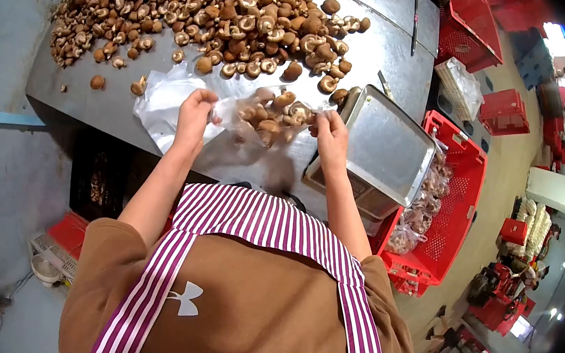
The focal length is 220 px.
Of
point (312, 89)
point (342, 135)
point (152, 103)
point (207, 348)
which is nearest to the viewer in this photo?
point (207, 348)

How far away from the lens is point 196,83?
1.706 feet

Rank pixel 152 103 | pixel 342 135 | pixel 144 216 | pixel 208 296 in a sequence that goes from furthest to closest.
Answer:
pixel 152 103, pixel 342 135, pixel 144 216, pixel 208 296

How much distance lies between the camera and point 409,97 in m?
0.643

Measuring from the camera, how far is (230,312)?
0.536 ft

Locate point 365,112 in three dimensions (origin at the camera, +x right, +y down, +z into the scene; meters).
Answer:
(0.224, -0.168, 0.526)

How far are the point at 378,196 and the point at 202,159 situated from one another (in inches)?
21.29

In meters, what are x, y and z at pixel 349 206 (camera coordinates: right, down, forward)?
(0.130, 0.057, 0.396)

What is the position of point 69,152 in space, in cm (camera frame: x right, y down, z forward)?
(-147.8, -16.5, 93.1)

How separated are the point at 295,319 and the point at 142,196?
0.310 metres

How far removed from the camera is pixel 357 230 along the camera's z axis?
395 millimetres

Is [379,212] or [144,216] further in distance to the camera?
[379,212]

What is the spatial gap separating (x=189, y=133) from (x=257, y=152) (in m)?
0.297

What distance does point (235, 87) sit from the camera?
0.570m

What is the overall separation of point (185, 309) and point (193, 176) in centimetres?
46.8

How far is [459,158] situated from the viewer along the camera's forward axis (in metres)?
0.795

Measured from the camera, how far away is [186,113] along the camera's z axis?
34.1 centimetres

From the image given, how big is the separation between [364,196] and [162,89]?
67.1 centimetres

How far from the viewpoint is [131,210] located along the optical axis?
30.6cm

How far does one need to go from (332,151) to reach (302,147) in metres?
0.242

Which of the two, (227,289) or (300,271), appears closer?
(227,289)

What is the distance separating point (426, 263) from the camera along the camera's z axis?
751 mm

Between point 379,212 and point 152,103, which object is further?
point 379,212
